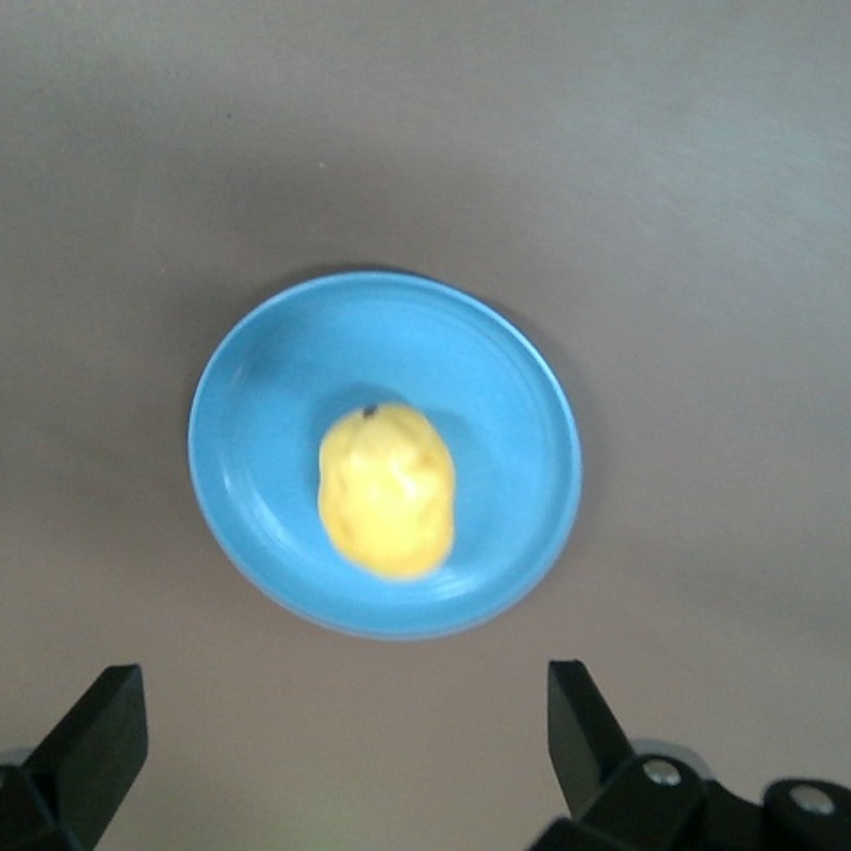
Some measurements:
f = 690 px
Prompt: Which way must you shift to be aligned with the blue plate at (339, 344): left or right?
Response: Left, that's it.

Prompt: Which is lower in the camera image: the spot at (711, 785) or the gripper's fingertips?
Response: The spot at (711, 785) is lower in the camera image.

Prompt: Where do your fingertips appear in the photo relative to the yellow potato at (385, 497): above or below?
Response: The fingertips appear below the yellow potato at (385, 497) in the photo.

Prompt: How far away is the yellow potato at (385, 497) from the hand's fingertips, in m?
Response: approx 0.149 m

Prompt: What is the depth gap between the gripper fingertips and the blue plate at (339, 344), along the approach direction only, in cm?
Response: Around 18.3 cm forward.

